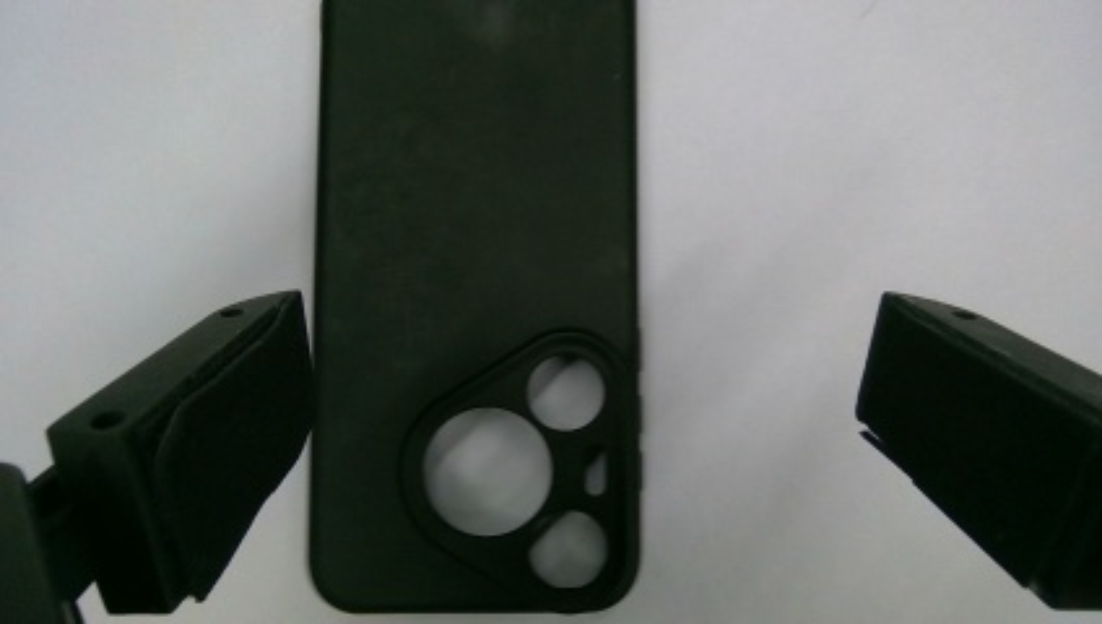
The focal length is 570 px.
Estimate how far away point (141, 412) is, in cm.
5.6
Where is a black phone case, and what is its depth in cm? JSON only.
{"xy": [476, 172], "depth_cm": 13.4}
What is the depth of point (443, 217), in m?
0.13
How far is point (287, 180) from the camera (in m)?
0.14
